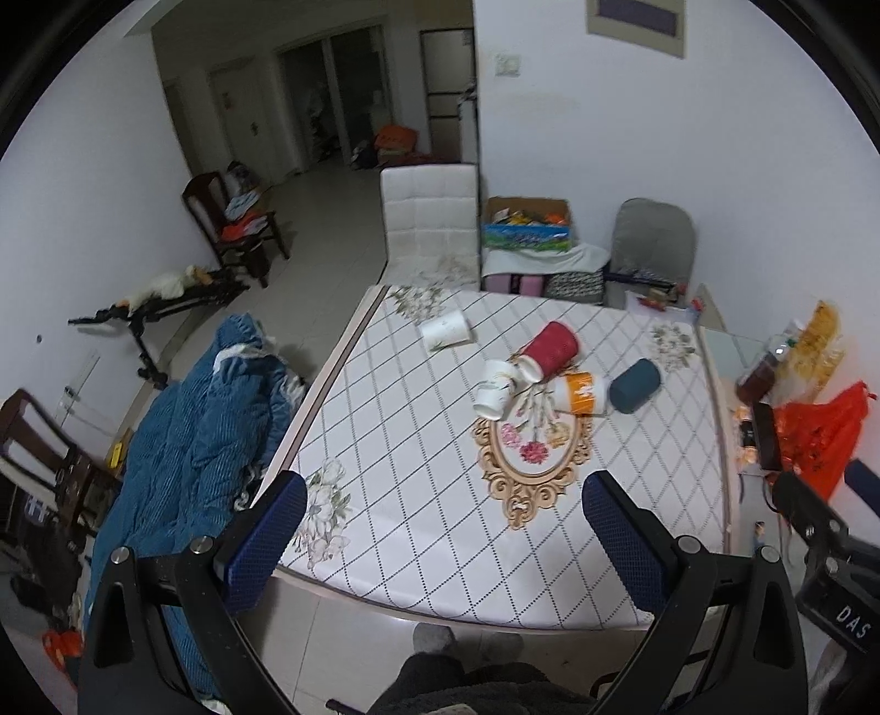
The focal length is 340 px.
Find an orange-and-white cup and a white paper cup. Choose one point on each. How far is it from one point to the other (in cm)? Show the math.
Orange-and-white cup: at (582, 391), depth ≈ 54.9 cm
White paper cup: at (446, 329), depth ≈ 68.4 cm
Gap across the image ≈ 26.2 cm
Depth gap = 68.4 − 54.9 = 13.5 cm
Distance = √(gap across the image² + depth gap²) = √(26.2² + 13.5²) = 29.5 cm
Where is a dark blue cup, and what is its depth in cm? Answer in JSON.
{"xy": [634, 385], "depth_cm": 56.1}
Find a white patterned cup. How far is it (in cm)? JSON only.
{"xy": [496, 388], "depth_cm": 58.0}
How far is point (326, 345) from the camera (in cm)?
174.7
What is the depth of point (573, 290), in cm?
125.0
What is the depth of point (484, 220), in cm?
132.1
